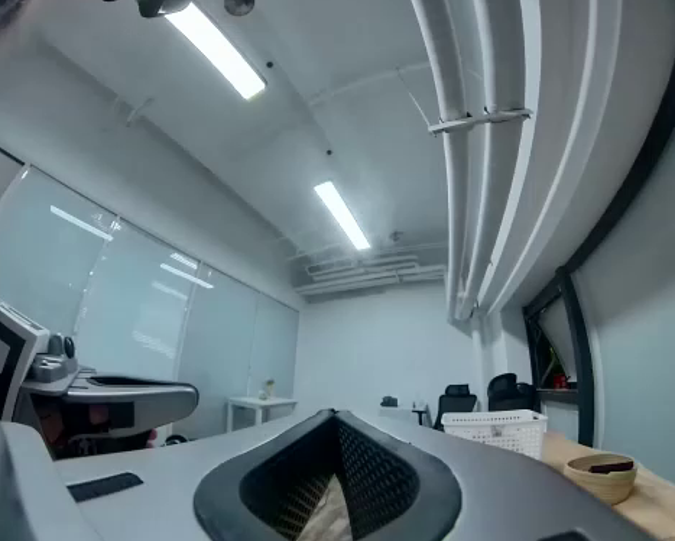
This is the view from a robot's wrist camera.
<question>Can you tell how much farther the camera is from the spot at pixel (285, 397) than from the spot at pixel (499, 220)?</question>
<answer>2.14 metres</answer>
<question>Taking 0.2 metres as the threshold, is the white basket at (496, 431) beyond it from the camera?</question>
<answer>yes</answer>
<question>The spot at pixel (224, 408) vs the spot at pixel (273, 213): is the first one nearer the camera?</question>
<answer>yes</answer>
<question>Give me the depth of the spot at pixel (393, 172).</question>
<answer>2.50 metres</answer>
